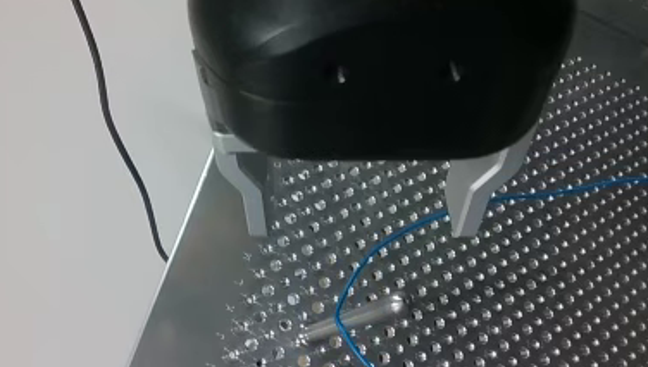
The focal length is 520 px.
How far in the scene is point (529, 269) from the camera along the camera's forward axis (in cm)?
46.2

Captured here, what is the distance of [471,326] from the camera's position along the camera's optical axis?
0.43 m

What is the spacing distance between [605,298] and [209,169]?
0.37 meters

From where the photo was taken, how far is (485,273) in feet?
1.47

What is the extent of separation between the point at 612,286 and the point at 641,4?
1.224 ft

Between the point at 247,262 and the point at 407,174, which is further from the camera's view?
the point at 407,174

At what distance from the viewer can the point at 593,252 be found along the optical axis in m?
0.49

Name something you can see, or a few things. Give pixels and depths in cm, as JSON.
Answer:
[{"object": "post", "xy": [355, 317], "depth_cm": 28.1}]

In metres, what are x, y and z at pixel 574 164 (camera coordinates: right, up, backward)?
(0.248, 0.018, -0.522)

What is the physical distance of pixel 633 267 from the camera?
1.640 feet

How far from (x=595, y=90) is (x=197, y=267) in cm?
45.7

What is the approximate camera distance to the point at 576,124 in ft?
1.78

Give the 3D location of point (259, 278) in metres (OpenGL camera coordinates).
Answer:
(-0.048, -0.070, -0.386)

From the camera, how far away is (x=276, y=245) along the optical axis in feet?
1.31

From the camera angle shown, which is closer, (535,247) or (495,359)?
(495,359)

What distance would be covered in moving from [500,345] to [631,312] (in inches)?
5.89

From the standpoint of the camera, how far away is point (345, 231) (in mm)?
420

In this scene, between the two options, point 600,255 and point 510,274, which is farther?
point 600,255
